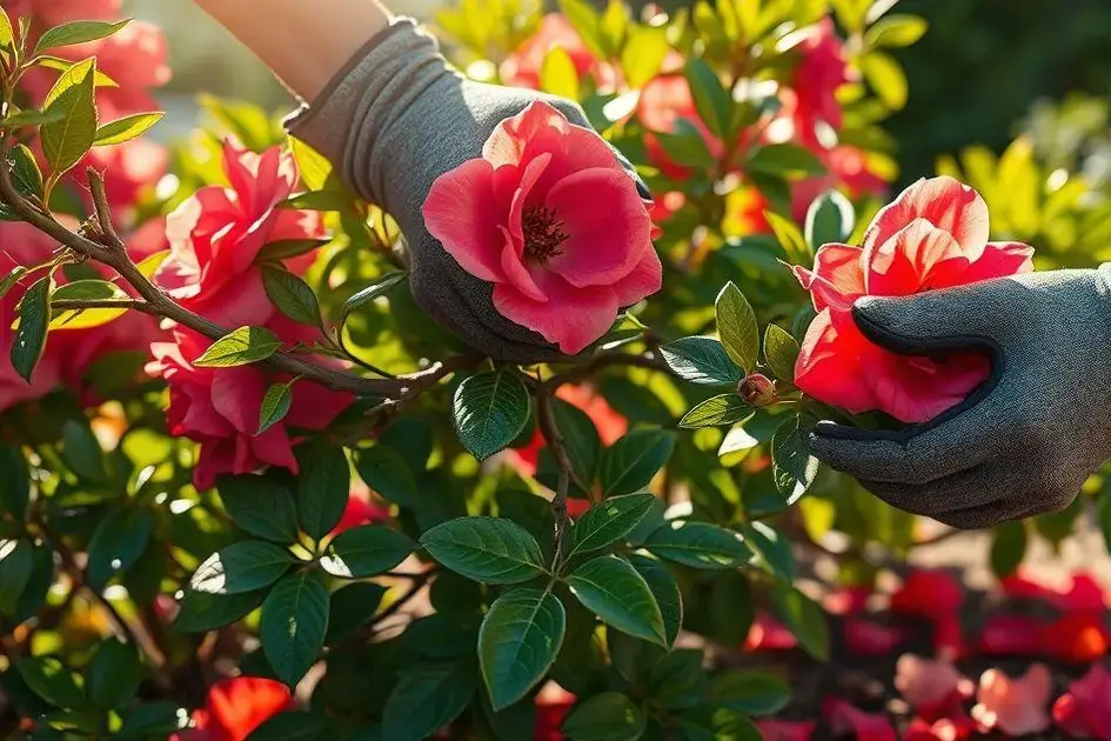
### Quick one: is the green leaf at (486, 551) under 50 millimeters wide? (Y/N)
Y

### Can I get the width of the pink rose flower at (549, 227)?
100 millimeters

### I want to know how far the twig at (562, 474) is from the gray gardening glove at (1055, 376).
262 millimeters

